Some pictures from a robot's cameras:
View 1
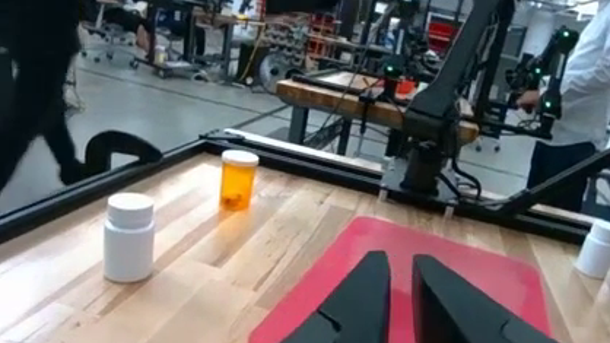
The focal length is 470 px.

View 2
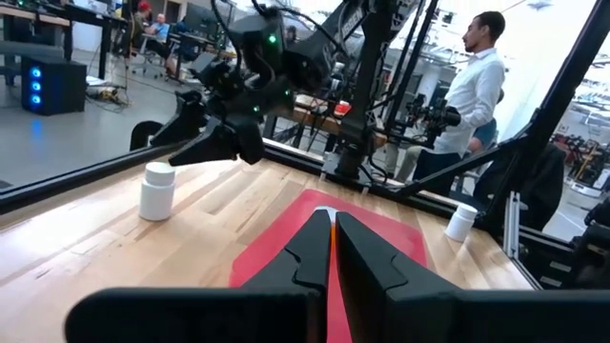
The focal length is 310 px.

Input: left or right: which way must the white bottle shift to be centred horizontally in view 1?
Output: Right.
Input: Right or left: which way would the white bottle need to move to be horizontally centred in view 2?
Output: Right.
